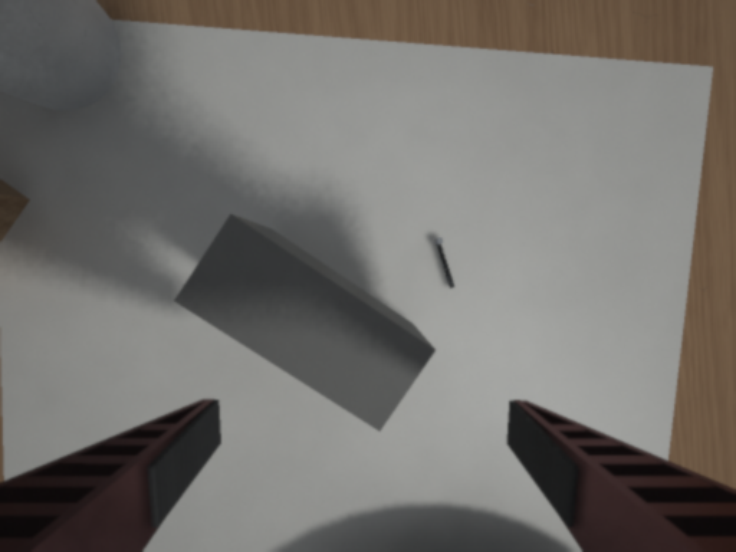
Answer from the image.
Along the viewing direction, how far away is the block located at [306, 319]? Answer in cm.
Answer:
8.9 centimetres.
i need the depth for the bolt located at [449, 278]
Answer in cm.
Answer:
12.6 centimetres.
Distance, the block located at [306, 319] to the bolt located at [449, 278]? Answer in cm.
Answer:
7.2 centimetres.
the camera and the point at [719, 180] less than 6 centimetres apart?
Answer:
No.
How far would I have to move to get from the point at [719, 180] to the point at [712, 17] in a straight line? Answer in cm.
Answer:
7.8 centimetres.
How far off is the point at [679, 56] from whoever took this picture? Answer in cm.
Answer:
12.9 centimetres.
Has the point at [23, 224] got more than 24 centimetres of space between it and the camera?
Answer:
No.
